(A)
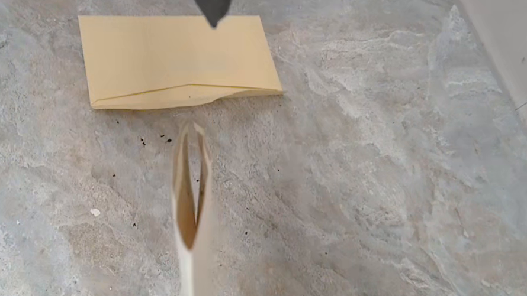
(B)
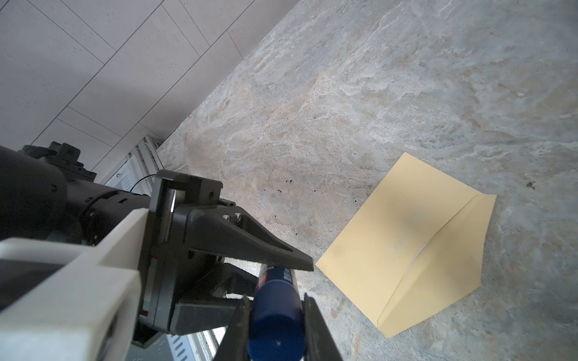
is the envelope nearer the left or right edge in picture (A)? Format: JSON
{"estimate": "left"}
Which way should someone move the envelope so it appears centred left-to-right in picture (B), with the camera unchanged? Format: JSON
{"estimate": "left"}
